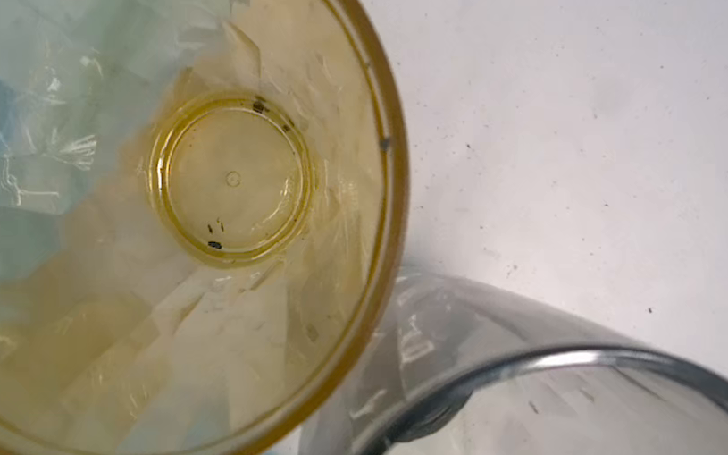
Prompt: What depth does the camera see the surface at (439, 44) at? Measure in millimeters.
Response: approximately 226 mm

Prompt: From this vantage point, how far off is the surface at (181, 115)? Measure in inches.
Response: approximately 8 in

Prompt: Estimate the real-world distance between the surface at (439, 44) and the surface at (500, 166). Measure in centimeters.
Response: approximately 5 cm

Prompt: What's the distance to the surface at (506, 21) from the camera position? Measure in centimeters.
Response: approximately 23 cm

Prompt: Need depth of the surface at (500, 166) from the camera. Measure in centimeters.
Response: approximately 23 cm

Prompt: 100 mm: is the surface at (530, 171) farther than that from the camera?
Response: yes

